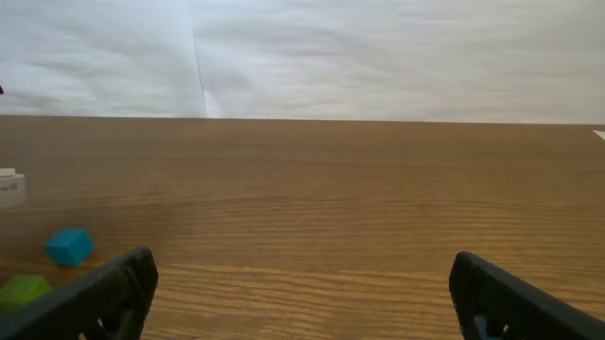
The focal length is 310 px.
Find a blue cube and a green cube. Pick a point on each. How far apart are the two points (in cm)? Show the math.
Blue cube: pixel (70, 246), depth ≈ 31.2 cm
Green cube: pixel (25, 287), depth ≈ 26.4 cm
Gap in the image plane ≈ 2.5 cm
Depth gap = 31.2 − 26.4 = 4.8 cm
Total distance = √(gap in the image plane² + depth gap²) = √(2.5² + 4.8²) = 5.4 cm
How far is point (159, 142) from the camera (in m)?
0.557
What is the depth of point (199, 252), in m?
0.337
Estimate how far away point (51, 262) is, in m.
0.325
